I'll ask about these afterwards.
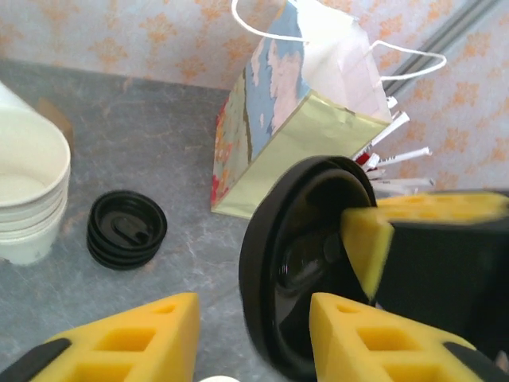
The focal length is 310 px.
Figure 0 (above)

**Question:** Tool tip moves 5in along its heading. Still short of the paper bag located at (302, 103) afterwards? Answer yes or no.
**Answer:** Yes

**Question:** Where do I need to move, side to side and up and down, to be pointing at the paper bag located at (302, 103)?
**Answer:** Right: 1.8in and up: 0.7in

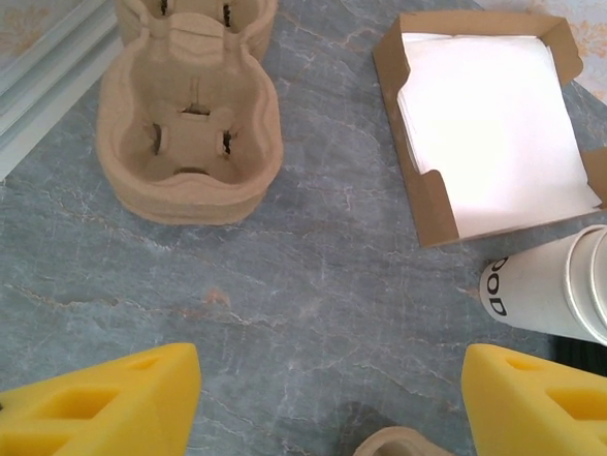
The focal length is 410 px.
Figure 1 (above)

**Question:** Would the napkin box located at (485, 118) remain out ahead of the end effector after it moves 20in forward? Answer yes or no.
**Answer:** No

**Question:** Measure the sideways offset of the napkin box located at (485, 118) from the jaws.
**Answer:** Right: 5.9in

